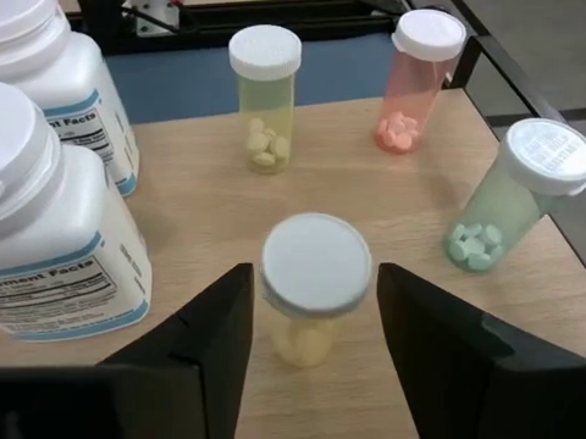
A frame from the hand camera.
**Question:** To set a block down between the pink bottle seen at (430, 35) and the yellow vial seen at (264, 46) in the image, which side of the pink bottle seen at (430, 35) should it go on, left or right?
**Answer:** left

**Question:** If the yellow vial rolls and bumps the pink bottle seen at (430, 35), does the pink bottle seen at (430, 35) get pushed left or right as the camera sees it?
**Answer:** right

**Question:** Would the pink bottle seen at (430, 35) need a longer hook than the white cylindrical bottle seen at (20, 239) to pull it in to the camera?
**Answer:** yes

